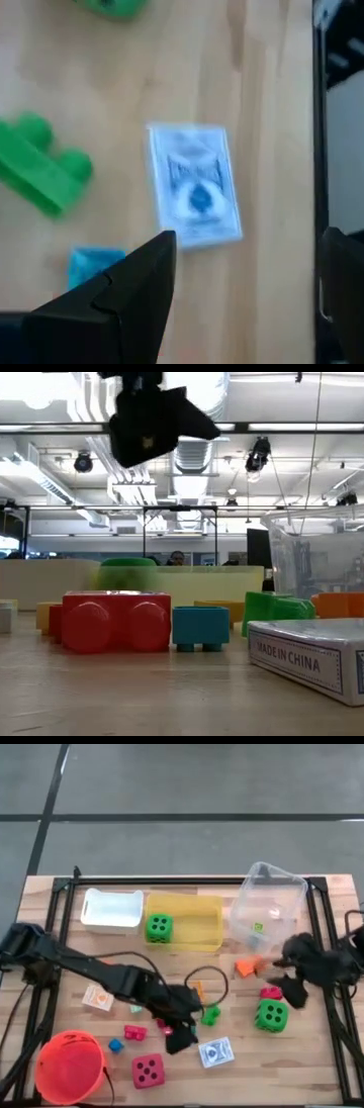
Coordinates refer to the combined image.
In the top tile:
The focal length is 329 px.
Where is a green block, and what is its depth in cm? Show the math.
Pixel: (32, 161)
Opposite edges: (8, 187), (52, 133)
Size in pixels = √((52 - 8)² + (187 - 133)²) = 70 px
Real size ≈ 4.1 cm
Distance from the camera = focal length × real size / size in pixels = 329 × 4.1 / 70 = 19.3 cm
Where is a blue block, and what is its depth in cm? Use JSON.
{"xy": [93, 265], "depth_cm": 19.6}
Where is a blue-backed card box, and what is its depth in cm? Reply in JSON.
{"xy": [193, 186], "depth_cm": 24.5}
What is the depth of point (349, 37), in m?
0.53
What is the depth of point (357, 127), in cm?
167.5
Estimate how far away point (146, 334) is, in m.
0.08
